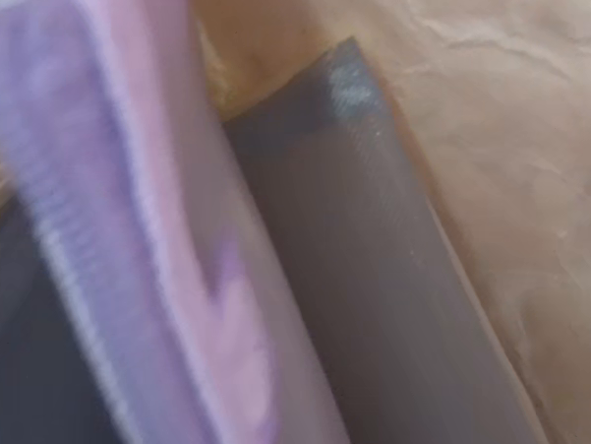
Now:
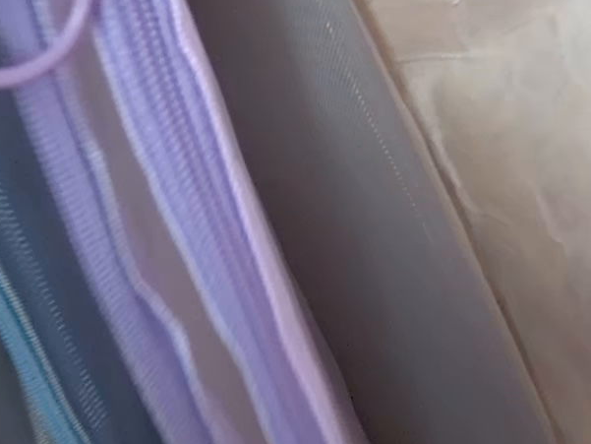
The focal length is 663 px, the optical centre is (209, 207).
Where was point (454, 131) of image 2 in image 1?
[550, 353]
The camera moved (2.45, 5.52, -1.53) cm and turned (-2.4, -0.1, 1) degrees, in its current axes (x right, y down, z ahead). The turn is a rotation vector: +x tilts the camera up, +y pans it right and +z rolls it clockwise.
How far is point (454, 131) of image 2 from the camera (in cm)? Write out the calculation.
Same point in image 1: (550, 353)
Lens distortion: small, but non-square pixels can throw off triangulation
Depth by eye: about 22.1 cm
